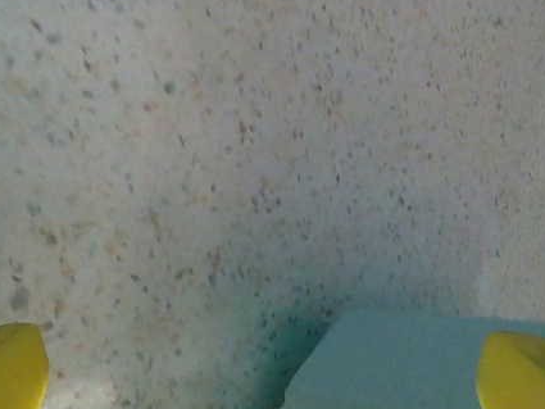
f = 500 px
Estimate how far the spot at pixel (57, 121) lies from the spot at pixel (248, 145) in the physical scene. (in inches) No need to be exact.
Roughly 2 inches
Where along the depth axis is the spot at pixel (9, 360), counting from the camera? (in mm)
Roughly 82 millimetres
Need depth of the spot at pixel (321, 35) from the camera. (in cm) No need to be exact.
Roughly 17 centimetres
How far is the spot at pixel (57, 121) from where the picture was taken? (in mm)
Roughly 111 millimetres
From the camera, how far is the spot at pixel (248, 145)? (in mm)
Roughly 152 millimetres
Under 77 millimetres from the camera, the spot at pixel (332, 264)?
No
